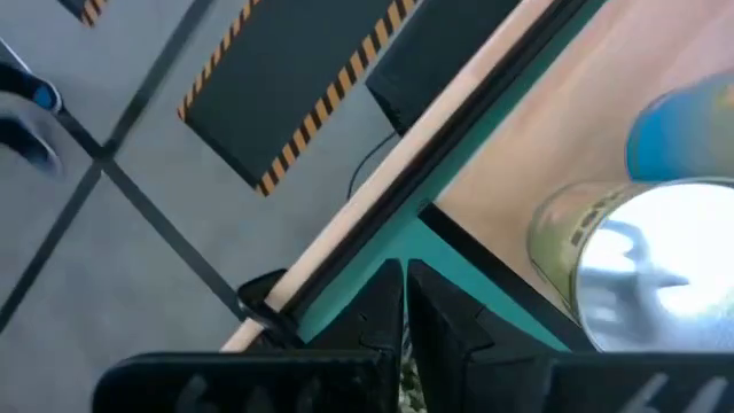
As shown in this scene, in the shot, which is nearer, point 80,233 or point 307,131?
point 307,131

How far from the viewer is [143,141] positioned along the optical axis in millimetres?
1417

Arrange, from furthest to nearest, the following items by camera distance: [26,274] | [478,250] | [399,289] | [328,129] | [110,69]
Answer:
[26,274] → [110,69] → [328,129] → [478,250] → [399,289]

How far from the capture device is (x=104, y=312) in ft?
4.934

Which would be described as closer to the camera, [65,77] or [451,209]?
[451,209]

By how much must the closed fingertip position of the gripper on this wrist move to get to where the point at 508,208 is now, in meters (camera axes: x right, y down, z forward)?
(0.066, -0.020, 0.095)

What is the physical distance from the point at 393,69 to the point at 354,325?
2.330ft

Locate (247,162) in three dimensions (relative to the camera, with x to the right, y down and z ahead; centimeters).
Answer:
(-43.1, -16.6, 129.8)

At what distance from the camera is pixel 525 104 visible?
0.198 meters

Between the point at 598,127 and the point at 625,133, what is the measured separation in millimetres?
16

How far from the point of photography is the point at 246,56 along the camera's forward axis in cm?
128.1

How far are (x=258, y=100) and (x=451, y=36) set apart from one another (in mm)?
801

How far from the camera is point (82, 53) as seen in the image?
1.485 meters

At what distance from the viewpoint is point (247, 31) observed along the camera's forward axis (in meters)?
1.275

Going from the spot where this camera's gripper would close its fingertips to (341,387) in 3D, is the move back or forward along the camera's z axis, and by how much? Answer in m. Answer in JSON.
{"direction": "back", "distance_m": 0.074}

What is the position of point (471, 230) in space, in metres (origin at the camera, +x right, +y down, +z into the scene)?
(0.058, 0.011, 0.211)

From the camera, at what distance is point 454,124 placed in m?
0.353

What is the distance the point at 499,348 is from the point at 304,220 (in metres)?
1.209

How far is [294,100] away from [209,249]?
61.7 cm

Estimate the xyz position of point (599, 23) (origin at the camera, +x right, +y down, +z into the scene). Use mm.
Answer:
(117, -95, 187)

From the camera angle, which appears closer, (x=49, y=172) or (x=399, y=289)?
(x=399, y=289)

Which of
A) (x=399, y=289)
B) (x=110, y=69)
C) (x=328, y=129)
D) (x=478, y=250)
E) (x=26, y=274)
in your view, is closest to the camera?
(x=399, y=289)

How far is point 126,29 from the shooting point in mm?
1421

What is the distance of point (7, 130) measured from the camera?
1.496 meters

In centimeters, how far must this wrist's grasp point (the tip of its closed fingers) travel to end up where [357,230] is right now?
27.2

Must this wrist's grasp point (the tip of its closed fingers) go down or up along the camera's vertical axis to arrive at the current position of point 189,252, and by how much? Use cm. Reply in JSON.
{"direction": "down", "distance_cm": 14.2}

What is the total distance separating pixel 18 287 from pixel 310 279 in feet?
6.469
